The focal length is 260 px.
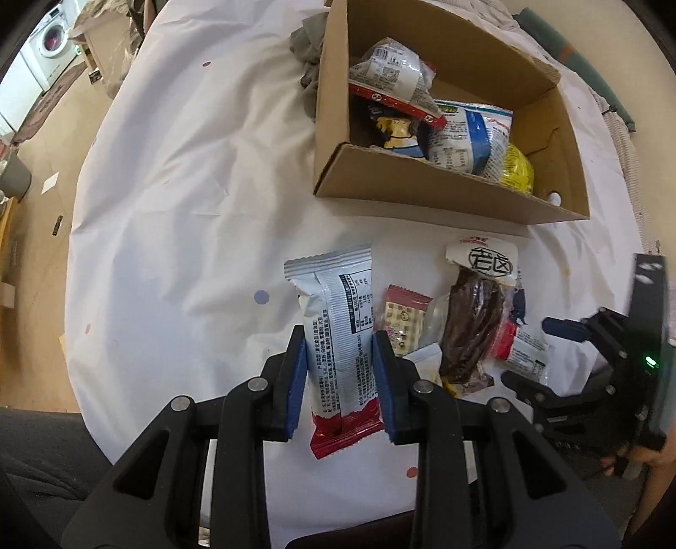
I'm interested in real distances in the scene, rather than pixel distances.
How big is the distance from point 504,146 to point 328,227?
0.187 m

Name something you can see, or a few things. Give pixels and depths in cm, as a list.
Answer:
- white cloth [177, 210]: 17.0 cm
- cardboard box [444, 194]: 17.3 cm

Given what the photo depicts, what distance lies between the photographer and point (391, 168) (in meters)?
0.135

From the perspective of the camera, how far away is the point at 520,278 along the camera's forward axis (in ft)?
0.704

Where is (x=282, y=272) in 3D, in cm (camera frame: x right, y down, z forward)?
(-4.0, 0.1, 17.9)

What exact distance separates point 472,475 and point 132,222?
388mm

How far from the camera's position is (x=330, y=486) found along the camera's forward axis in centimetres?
14.3

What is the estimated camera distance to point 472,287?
192mm

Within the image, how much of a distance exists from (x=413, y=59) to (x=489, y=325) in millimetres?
232

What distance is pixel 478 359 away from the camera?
0.176 m

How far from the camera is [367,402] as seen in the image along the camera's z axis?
115mm

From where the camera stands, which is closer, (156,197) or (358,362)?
(358,362)

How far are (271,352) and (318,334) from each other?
0.253 ft

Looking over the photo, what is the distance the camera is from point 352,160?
0.127 metres

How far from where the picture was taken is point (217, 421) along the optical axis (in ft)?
0.211

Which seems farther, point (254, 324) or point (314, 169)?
point (314, 169)

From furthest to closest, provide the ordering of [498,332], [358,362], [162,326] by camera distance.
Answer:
[498,332] → [162,326] → [358,362]

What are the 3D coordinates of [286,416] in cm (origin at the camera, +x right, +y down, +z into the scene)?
(-1.6, 4.3, 6.7)
